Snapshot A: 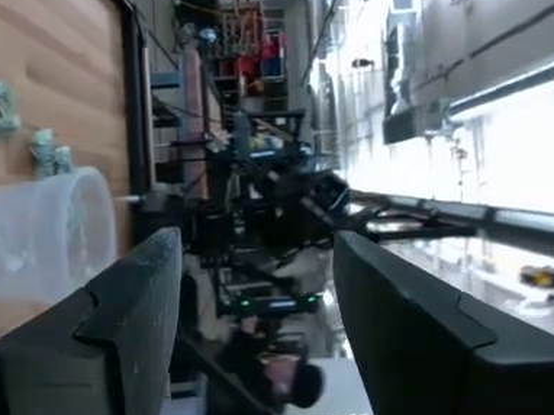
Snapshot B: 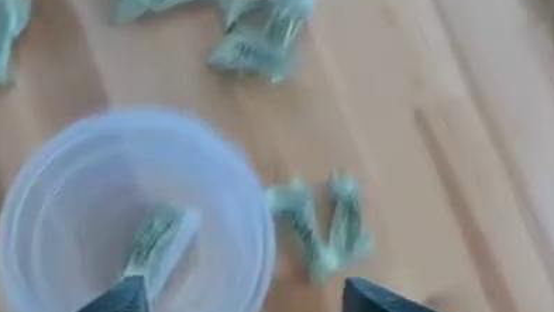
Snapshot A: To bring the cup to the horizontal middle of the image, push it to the right.
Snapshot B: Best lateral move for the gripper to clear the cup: right.
